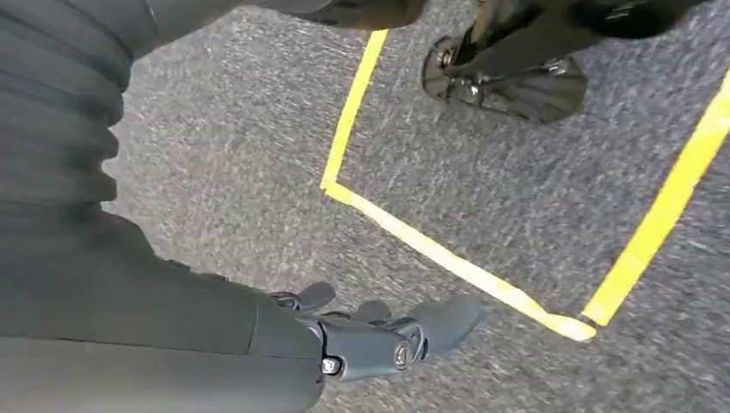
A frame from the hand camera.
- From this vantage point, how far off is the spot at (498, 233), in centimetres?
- 44.8 centimetres.
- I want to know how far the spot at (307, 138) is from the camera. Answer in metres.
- Estimated at 0.609 metres.
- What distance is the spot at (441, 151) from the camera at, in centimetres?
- Estimated at 48.5 centimetres.
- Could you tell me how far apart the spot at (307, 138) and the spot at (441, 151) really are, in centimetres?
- Somewhere around 23.2 centimetres.
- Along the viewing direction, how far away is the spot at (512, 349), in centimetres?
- About 44.1 centimetres from the camera.
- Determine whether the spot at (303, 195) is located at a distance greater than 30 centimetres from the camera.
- yes
